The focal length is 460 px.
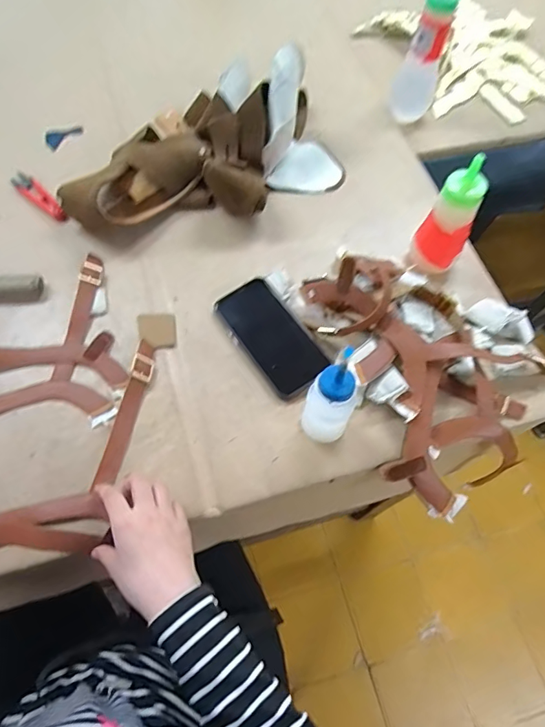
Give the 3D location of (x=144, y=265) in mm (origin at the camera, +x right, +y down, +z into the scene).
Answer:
(-170, -127, 613)

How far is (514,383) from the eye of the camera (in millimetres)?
557

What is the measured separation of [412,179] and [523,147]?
0.230 metres

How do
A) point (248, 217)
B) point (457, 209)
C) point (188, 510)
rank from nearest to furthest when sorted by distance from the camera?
1. point (188, 510)
2. point (457, 209)
3. point (248, 217)

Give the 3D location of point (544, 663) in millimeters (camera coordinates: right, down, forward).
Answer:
(668, 742, 1094)

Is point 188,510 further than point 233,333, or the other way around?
point 233,333

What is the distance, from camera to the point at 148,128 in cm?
67.5

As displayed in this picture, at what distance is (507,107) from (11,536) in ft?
3.228

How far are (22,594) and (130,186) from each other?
0.536 meters

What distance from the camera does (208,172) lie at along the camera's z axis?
1.940 feet

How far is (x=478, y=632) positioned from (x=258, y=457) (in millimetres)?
910

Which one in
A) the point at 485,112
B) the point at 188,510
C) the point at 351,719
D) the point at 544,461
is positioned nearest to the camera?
the point at 188,510

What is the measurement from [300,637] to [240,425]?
0.769 metres

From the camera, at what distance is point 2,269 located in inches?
23.03

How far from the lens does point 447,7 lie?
681mm

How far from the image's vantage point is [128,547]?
39.0cm

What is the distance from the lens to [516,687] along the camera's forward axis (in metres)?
1.003

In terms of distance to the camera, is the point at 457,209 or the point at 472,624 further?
the point at 472,624

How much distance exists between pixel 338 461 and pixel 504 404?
203mm

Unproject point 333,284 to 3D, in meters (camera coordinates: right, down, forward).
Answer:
(0.074, -0.094, 0.576)

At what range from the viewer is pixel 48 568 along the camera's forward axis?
0.464 meters

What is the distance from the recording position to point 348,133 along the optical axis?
74.5 cm

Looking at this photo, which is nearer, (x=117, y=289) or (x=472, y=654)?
(x=117, y=289)
